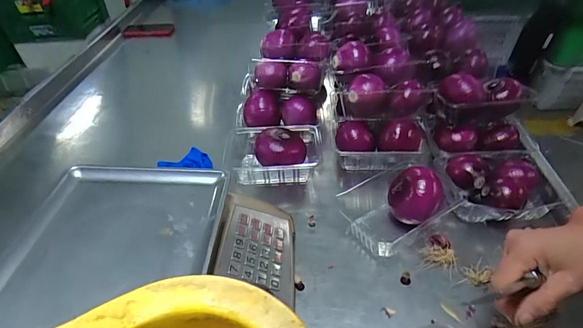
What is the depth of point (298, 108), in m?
0.779
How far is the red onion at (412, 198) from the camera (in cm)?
59.7
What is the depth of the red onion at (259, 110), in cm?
78.1
